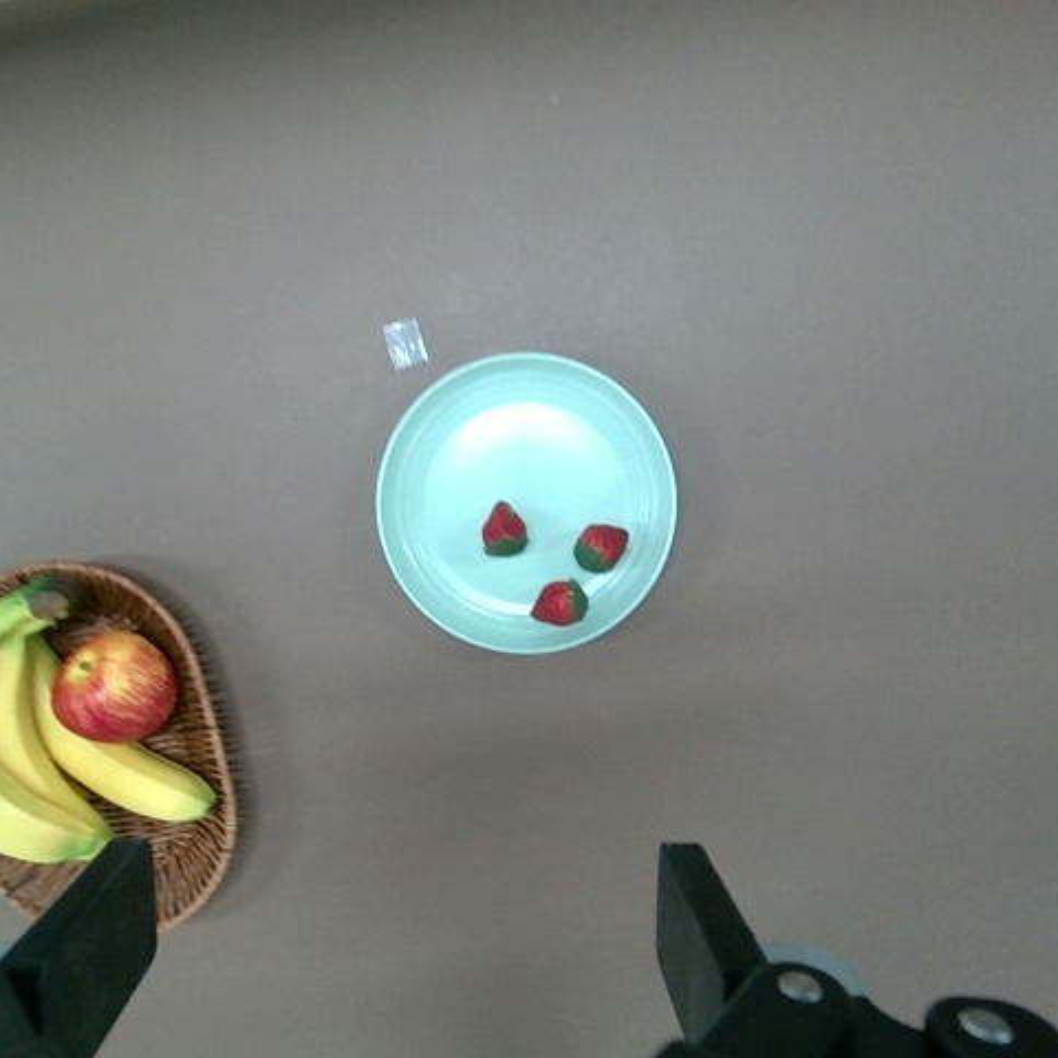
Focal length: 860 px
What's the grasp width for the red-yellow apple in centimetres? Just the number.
7.3
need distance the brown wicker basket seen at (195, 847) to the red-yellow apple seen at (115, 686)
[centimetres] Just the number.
14.7
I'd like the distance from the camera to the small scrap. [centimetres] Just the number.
58.3
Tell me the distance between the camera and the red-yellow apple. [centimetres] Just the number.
55.4
